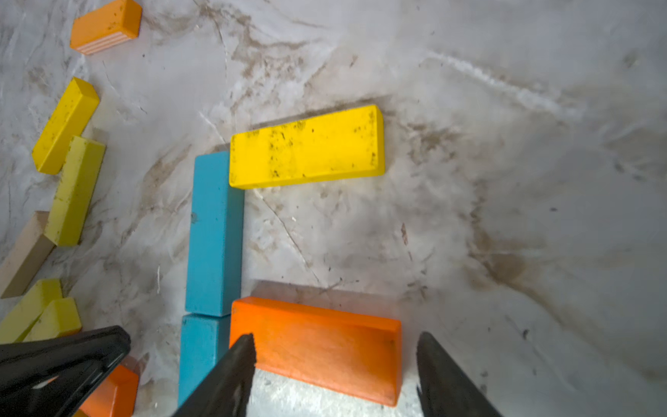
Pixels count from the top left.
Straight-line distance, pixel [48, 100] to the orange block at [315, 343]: 39.7 centimetres.
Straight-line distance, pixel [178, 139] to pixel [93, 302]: 14.8 centimetres.
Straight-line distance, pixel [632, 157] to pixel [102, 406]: 31.3 centimetres.
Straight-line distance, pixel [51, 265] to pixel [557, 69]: 40.7 centimetres.
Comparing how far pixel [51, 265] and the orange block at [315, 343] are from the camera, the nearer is the orange block at [315, 343].
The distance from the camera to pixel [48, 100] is 29.0 centimetres.
